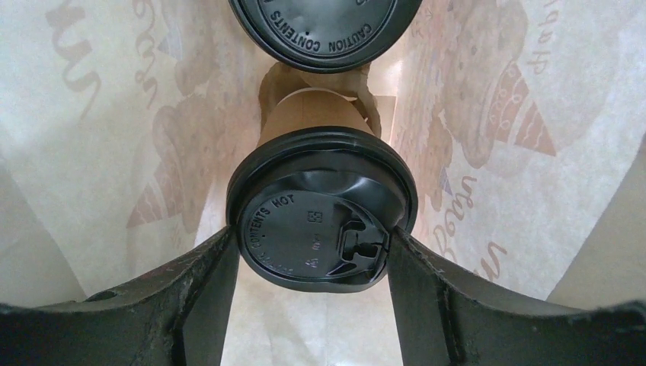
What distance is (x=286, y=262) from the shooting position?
0.142m

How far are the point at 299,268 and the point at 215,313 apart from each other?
0.150 feet

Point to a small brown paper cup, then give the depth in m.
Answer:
[312,114], 0.154 m

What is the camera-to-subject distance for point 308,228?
0.437ft

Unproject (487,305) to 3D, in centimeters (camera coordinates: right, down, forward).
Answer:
(3.2, 2.3, 6.4)

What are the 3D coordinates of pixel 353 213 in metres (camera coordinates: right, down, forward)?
(0.012, 0.011, 0.130)

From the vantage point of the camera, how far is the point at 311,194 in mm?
125

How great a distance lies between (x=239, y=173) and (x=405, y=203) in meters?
0.070

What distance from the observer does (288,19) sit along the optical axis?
138 mm

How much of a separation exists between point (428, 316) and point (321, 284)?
0.066 m

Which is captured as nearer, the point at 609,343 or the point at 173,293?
the point at 609,343

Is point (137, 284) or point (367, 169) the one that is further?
point (367, 169)

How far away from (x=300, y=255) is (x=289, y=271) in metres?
0.010

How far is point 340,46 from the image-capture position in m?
0.143

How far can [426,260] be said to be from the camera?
10.0 cm

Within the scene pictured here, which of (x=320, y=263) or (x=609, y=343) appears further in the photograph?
(x=320, y=263)

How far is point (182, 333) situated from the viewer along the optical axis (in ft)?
0.258

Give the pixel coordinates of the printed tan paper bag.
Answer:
(107, 114)

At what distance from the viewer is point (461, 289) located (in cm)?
7.8
